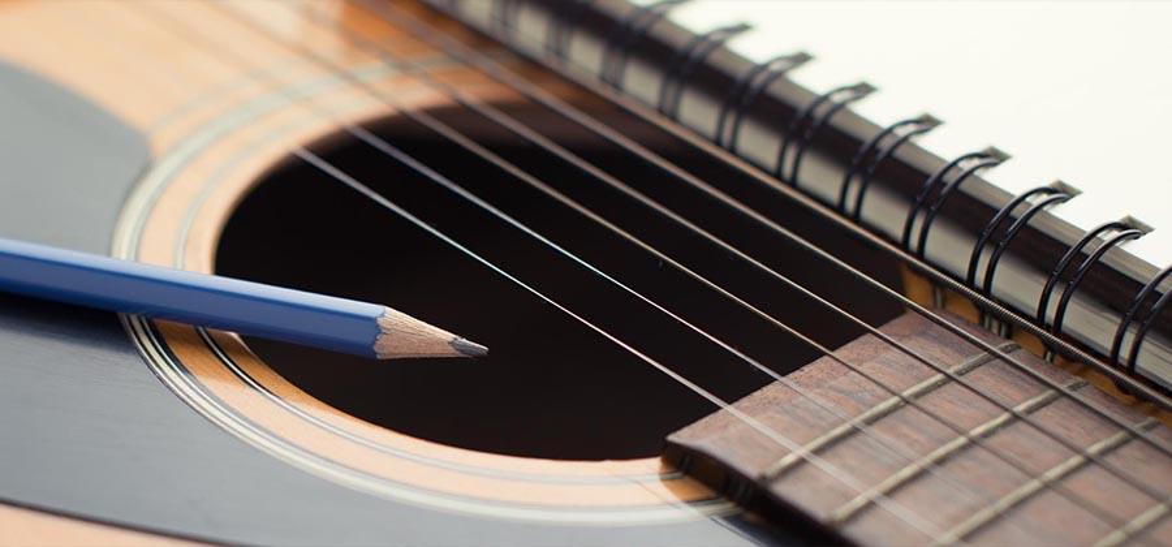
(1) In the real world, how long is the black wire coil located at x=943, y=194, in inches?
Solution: about 0.8 in
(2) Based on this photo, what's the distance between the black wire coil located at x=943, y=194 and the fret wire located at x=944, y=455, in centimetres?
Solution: about 5.6 cm
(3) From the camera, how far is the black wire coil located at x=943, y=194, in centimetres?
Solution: about 33.5 cm
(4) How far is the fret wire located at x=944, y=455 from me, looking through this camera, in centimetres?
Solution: about 29.7 cm
